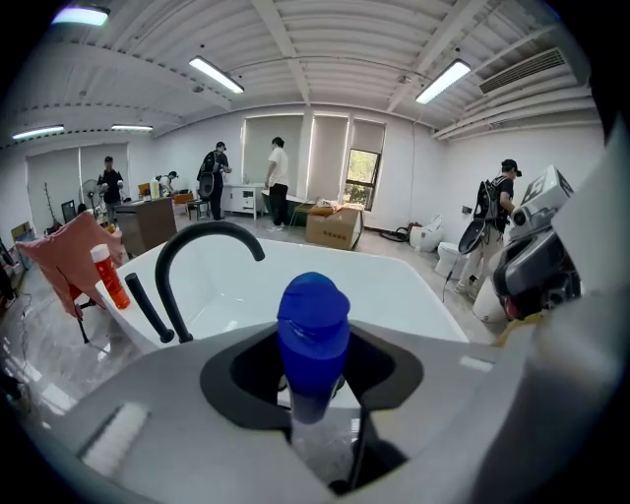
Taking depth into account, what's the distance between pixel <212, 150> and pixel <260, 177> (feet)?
5.7 feet
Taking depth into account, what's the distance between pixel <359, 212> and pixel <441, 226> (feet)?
7.0 feet
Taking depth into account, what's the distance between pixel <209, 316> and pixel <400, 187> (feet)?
13.6 feet
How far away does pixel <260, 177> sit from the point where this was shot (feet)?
11.7 feet
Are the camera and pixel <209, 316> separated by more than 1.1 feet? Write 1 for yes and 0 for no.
1
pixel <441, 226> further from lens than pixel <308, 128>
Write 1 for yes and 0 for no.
0
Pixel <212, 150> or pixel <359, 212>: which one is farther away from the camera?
Pixel <212, 150>
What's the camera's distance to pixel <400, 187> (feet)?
10.3 feet
